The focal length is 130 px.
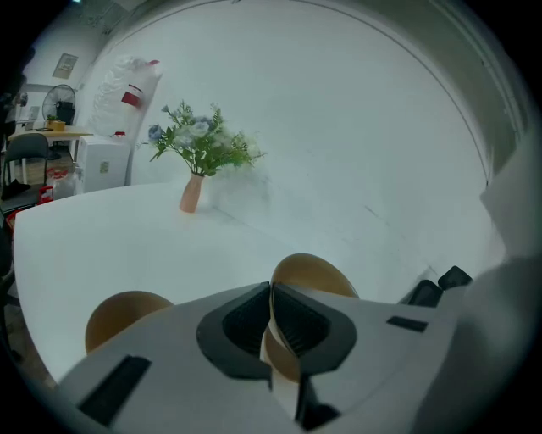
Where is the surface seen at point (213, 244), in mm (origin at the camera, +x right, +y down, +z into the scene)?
(-155, 71, 328)

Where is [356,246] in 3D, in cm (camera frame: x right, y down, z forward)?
(37.6, 12.2, 49.5)

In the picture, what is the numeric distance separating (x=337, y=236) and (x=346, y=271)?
204 millimetres

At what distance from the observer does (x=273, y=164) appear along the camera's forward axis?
0.448 m

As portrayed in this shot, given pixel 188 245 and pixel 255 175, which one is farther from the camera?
pixel 255 175

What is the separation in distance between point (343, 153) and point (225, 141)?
1.325 ft

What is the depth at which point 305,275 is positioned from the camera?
0.140 m

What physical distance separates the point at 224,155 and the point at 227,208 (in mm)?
236

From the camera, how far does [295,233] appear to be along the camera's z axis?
51.1 centimetres

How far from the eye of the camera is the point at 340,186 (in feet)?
1.435

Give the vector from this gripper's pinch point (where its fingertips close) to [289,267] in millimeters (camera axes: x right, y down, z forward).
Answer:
(12, 0, 22)

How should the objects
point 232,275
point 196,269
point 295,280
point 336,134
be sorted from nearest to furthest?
1. point 295,280
2. point 196,269
3. point 232,275
4. point 336,134

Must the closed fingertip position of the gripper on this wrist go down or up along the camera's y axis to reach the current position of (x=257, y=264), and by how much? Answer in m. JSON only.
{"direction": "down", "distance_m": 0.076}

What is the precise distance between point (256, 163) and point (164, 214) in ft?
1.160

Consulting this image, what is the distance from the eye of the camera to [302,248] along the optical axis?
0.526 metres

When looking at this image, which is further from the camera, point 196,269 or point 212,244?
point 212,244

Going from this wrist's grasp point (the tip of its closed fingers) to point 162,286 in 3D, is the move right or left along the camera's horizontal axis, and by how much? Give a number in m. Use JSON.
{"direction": "left", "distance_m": 0.191}

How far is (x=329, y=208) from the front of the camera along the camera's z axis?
0.465m

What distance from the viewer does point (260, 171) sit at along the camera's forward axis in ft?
1.509

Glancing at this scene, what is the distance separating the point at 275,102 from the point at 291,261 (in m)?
0.542

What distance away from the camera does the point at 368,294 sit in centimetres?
56.4

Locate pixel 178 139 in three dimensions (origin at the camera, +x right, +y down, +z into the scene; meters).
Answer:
(-0.219, -0.188, 0.236)

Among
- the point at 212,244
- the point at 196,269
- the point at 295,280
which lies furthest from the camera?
the point at 212,244

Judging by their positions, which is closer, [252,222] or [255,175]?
[255,175]

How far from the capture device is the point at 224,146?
12.36 inches

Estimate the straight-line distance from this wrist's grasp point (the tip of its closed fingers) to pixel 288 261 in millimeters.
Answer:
26

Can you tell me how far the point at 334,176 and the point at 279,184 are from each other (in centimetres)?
20.8
